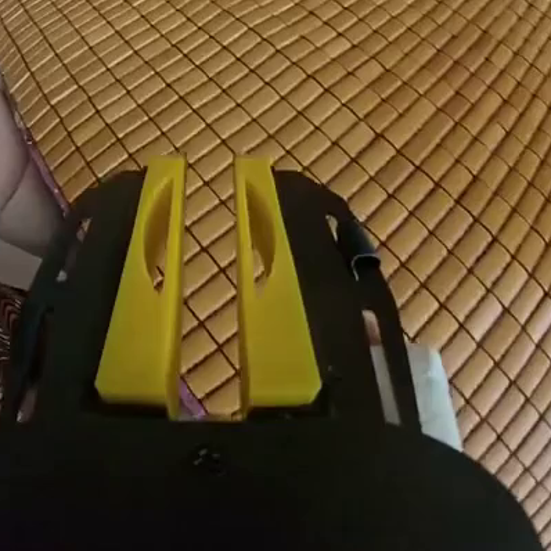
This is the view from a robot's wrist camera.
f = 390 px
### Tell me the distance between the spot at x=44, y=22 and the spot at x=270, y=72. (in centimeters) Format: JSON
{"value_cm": 31.2}

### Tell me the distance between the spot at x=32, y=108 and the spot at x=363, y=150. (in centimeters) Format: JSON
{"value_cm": 34.2}

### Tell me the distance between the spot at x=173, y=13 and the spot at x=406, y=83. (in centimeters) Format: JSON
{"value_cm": 27.2}

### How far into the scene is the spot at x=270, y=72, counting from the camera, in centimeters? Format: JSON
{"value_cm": 33.8}

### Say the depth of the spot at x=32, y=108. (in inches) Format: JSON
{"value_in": 12.9}

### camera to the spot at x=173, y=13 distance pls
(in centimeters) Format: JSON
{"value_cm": 35.6}

